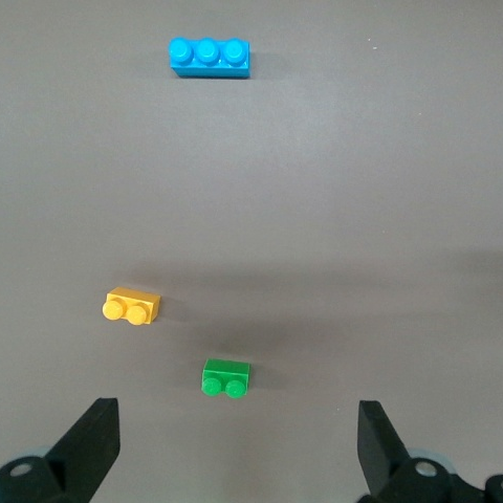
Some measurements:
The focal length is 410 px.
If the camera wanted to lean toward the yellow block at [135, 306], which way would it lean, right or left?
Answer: left
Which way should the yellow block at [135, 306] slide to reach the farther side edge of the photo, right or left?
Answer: right
